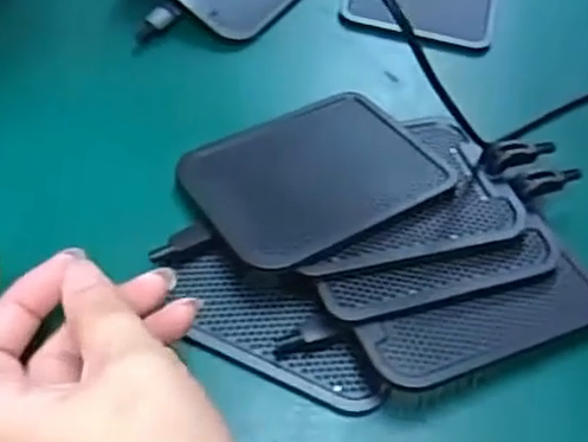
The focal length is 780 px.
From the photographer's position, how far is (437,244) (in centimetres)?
30.0

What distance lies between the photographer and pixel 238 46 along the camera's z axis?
1.246ft

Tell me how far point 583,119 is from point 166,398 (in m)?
0.251

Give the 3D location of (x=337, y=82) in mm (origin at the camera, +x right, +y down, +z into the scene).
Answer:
(22, -69, 380)

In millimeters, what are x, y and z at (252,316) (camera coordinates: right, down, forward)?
(-16, 36, 299)

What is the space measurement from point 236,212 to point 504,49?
0.566ft

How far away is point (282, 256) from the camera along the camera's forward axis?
0.957 feet

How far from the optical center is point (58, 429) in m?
0.206

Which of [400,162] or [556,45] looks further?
[556,45]

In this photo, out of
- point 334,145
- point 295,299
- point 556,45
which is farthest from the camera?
point 556,45

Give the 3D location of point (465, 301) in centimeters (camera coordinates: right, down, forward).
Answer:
(6.4, 3.0, 29.1)

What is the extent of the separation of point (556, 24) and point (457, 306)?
184 mm

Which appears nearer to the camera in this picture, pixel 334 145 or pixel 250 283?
pixel 250 283

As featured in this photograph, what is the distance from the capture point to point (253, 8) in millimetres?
386

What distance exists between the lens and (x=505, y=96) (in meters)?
0.372

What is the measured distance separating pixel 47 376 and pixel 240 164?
114 millimetres

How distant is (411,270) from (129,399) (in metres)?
0.129

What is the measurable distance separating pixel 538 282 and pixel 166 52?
0.205 metres

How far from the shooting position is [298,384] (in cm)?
28.6

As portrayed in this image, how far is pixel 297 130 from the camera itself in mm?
342

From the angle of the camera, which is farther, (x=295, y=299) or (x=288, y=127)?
(x=288, y=127)

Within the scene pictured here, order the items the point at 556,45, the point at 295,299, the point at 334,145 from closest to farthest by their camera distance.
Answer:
the point at 295,299 < the point at 334,145 < the point at 556,45

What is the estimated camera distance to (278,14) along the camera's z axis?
38.9 centimetres
